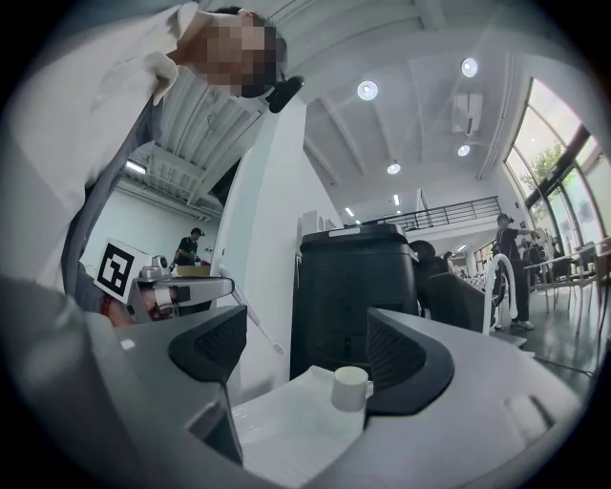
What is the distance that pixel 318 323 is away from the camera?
56.3 centimetres

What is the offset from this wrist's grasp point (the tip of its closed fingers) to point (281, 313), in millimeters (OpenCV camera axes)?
(-91, 228, 416)

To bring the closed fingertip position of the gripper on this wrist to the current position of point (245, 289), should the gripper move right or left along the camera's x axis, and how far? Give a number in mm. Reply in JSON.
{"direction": "left", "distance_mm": 183}

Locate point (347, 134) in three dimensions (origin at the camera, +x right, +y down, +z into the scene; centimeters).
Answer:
(133.0, -352.2, 398.6)

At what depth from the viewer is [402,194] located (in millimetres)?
5057

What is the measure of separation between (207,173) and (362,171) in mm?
5435

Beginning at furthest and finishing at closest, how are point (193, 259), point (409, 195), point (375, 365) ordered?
point (409, 195)
point (193, 259)
point (375, 365)

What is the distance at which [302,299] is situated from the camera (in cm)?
64.1

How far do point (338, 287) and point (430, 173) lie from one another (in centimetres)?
648.3

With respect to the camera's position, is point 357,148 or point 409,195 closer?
point 357,148

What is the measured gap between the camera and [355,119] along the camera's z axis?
3503mm

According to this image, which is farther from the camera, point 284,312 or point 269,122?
point 269,122

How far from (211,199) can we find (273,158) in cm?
282.4

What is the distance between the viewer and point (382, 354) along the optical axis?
6.1cm

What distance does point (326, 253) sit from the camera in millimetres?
650

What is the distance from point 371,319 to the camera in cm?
7.6

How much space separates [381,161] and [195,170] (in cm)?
581.2

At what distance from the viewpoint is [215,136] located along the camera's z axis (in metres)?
1.520

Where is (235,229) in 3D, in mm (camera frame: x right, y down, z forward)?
(-289, -49, 551)

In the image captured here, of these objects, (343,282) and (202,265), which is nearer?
(343,282)

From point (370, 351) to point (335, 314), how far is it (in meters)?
0.529

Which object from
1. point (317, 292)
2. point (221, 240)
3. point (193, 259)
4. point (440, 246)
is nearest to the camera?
point (317, 292)

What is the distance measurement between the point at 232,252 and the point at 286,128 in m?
0.778

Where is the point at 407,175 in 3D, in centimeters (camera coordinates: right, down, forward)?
(396.6, -261.8, 470.3)

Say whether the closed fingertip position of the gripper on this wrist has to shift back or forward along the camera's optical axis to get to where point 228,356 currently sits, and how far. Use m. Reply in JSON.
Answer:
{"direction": "back", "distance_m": 0.043}

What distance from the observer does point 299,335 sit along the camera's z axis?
1.903 ft

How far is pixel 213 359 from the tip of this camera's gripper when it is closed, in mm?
67
